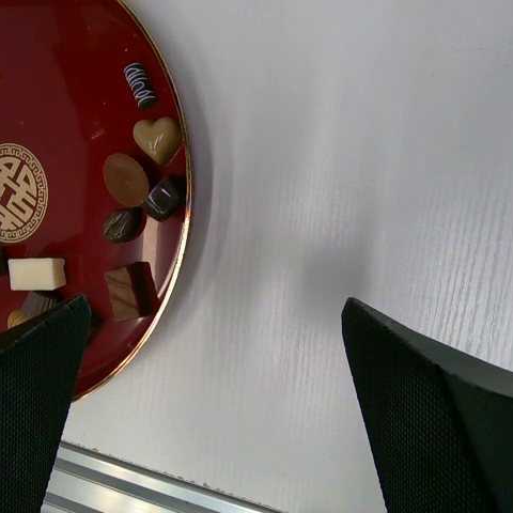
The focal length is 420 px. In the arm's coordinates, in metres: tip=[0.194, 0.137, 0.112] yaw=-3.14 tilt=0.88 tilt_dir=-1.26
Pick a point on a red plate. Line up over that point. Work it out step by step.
Red plate: pixel (60, 102)
Going straight down, the gripper lands at: (276, 279)
Offset right in the image ≈ -0.146 m
Offset up in the image ≈ 0.113 m
Image right, in the arm's axes = (cos(yaw), sin(yaw)) = (cos(-3.14), sin(-3.14)) = (-1.000, -0.002)
Image up, in the arm's axes = (-sin(yaw), cos(yaw)) = (0.002, -1.000)
Move = offset right · image right + offset up · image up = -0.146 · (-1.000, -0.002) + 0.113 · (0.002, -1.000) = (0.146, -0.113) m
New position = tip + move = (0.194, 0.137) + (0.146, -0.113) = (0.340, 0.024) m
Length of the move = √(0.146² + (-0.113)²) = 0.185 m
Already lined up (within 0.02 m)? 0.185 ≥ 0.02, so no
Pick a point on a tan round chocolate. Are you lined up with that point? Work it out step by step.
Tan round chocolate: pixel (126, 179)
Going straight down, the gripper lands at: (276, 279)
Offset right in the image ≈ -0.086 m
Offset up in the image ≈ 0.058 m
Image right, in the arm's axes = (cos(yaw), sin(yaw)) = (cos(-3.14), sin(-3.14)) = (-1.000, -0.002)
Image up, in the arm's axes = (-sin(yaw), cos(yaw)) = (0.002, -1.000)
Move = offset right · image right + offset up · image up = -0.086 · (-1.000, -0.002) + 0.058 · (0.002, -1.000) = (0.086, -0.058) m
New position = tip + move = (0.194, 0.137) + (0.086, -0.058) = (0.280, 0.079) m
Length of the move = √(0.086² + (-0.058)²) = 0.104 m
Lined up (within 0.02 m)? 0.104 ≥ 0.02, so no
